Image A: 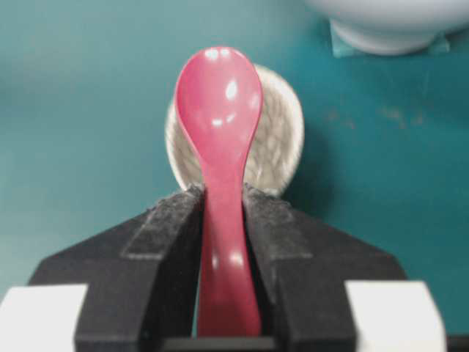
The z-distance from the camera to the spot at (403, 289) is 3.0 inches.
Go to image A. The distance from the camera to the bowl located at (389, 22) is 8.5 inches.
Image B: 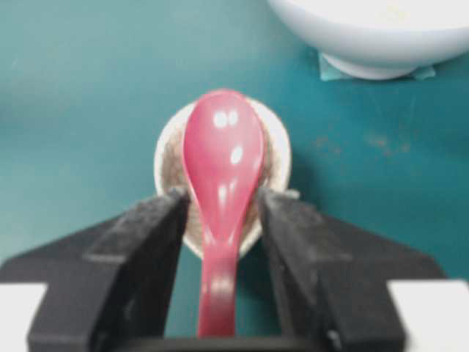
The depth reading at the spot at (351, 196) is 9.1 inches.
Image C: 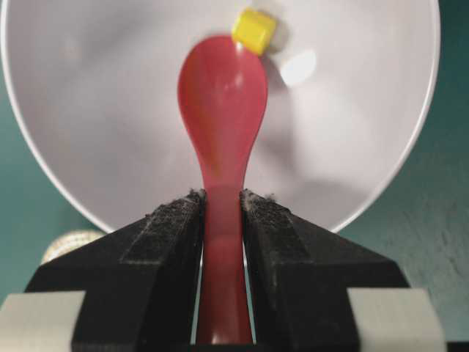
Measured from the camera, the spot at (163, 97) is 8.9 inches away.
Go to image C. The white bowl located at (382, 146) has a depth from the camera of 6.6 inches.
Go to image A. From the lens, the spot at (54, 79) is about 11.2 inches away.
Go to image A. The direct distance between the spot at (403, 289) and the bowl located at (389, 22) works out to 6.8 inches.
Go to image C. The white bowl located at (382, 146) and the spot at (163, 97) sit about 4.2 inches from each other.
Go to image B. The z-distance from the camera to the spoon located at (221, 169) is 8.3 inches.
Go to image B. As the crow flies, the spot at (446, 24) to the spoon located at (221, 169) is 4.4 inches.
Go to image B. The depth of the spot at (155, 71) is 11.5 inches.
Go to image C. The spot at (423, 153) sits 8.8 inches from the camera.
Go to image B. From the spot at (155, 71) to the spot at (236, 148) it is 4.1 inches.
